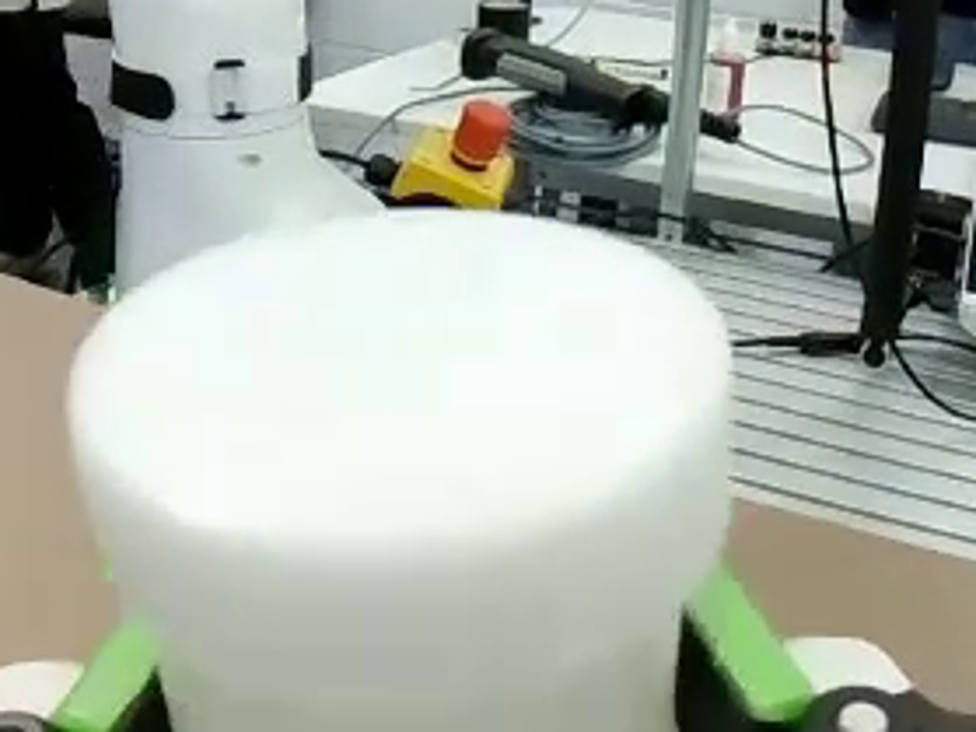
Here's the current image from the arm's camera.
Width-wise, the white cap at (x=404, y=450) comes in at 5.8 centimeters.
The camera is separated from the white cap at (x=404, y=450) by 10.3 centimeters.
